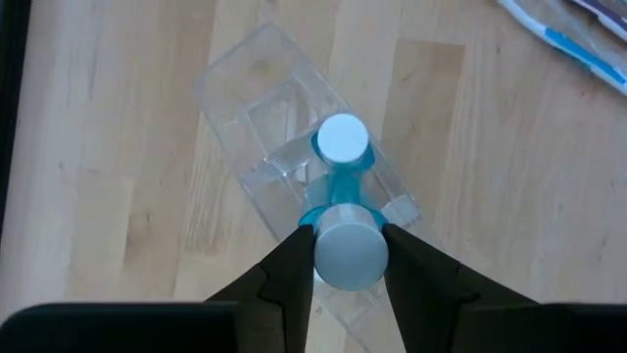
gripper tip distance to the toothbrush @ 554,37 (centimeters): 21.3
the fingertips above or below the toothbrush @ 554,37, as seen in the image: below
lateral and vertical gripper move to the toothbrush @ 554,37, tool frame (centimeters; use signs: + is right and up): [14.9, 7.3]
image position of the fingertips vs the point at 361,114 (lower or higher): lower
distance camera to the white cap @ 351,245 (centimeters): 8.8
